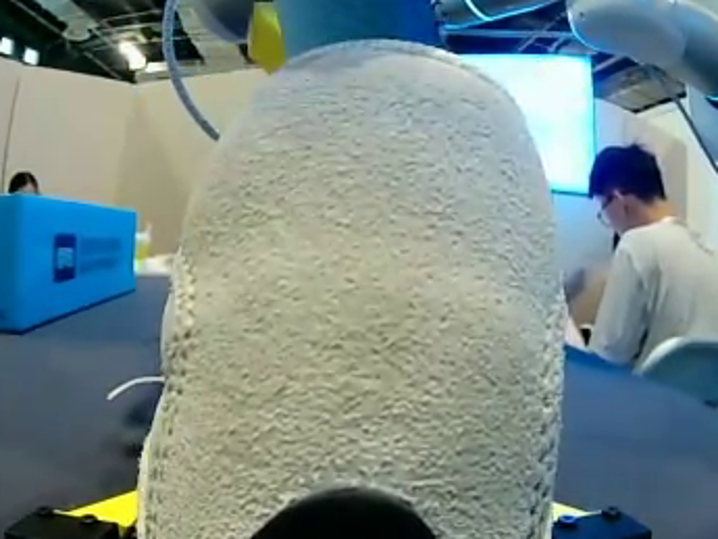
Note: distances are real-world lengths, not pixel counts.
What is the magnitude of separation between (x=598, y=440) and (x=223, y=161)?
262 mm

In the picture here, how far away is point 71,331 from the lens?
377 mm

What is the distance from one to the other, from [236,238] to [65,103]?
2.81 m

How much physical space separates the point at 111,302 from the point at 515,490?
24.77 inches

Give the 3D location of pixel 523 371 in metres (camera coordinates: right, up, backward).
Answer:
(0.024, -0.014, -0.061)

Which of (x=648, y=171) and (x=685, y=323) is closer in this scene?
(x=685, y=323)

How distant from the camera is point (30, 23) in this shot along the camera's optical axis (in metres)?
3.37

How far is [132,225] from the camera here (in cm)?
67.0

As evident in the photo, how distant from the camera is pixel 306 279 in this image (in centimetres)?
6.1

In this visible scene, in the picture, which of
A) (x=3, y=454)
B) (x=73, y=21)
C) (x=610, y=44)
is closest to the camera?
(x=3, y=454)

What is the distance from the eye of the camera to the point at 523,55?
1767 mm

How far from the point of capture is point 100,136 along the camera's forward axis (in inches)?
89.70

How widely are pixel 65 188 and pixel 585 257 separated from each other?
2818 mm

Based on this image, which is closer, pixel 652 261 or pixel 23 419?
pixel 23 419

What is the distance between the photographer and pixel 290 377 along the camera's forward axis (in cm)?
5.7

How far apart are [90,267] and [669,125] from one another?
4.04 meters

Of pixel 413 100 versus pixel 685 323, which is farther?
pixel 685 323

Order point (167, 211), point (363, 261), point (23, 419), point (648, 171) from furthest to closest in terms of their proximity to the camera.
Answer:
point (167, 211) > point (648, 171) > point (23, 419) > point (363, 261)

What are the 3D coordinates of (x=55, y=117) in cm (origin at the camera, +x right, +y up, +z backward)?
(-173.4, 95.3, -201.8)

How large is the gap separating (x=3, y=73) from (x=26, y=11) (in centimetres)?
290.9

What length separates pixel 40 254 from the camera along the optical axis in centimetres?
38.0

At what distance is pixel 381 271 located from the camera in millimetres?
62

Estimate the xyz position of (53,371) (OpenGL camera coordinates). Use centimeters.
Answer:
(-22.4, -6.9, -26.0)
